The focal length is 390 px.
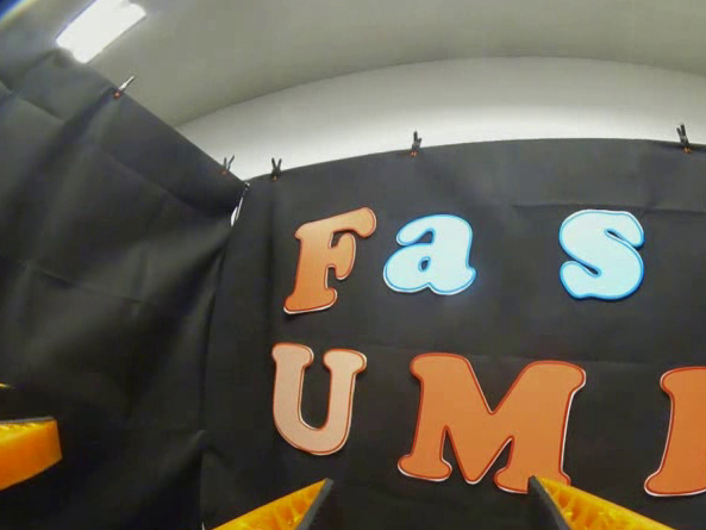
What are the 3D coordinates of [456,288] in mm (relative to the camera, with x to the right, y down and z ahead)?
(232, 59, 829)

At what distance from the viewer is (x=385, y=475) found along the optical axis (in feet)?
2.348

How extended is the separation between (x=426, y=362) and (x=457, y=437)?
7.67 inches

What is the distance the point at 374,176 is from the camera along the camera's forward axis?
3.750 feet

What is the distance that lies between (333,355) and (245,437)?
436 mm

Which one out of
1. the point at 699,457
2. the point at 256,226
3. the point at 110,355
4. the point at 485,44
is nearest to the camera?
the point at 699,457

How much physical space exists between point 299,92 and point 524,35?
1.306 metres

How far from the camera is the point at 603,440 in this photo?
528mm

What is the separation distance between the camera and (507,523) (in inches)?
21.26

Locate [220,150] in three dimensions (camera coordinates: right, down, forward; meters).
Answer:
(-0.758, -0.732, 1.965)

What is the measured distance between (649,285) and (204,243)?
1.299m

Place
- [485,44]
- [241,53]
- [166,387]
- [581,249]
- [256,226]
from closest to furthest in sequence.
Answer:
[581,249] < [166,387] < [256,226] < [485,44] < [241,53]

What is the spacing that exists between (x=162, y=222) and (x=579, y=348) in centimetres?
119.8

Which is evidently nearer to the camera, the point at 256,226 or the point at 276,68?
the point at 256,226

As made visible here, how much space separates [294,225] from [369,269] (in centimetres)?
37.0

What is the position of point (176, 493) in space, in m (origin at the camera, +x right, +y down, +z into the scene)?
(-0.589, 0.740, 0.875)

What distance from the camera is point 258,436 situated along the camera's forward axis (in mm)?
983

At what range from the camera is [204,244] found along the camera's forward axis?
125.0 cm

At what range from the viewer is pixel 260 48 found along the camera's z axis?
1.915 meters

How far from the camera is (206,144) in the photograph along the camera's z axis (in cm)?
207.5

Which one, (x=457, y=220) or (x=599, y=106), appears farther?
(x=599, y=106)

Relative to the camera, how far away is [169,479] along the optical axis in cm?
87.5

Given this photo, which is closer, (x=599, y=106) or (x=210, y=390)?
(x=210, y=390)
